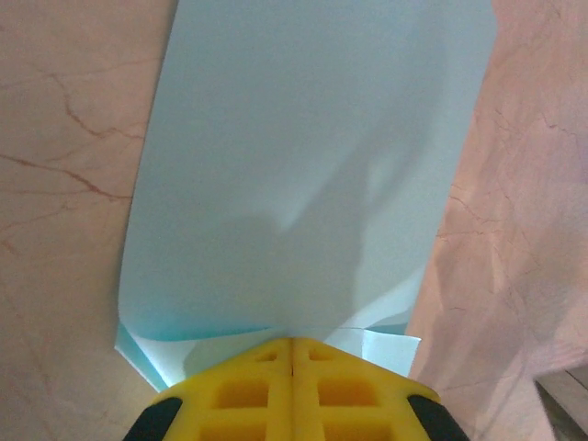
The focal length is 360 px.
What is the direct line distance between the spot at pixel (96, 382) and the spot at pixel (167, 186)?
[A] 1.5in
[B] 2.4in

A

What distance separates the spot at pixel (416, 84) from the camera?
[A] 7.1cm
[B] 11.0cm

B

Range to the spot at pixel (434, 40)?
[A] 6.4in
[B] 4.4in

B

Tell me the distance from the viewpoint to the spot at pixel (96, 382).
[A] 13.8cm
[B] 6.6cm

B

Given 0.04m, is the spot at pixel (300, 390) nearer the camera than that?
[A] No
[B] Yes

A

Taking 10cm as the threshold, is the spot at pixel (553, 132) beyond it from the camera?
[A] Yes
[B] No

A

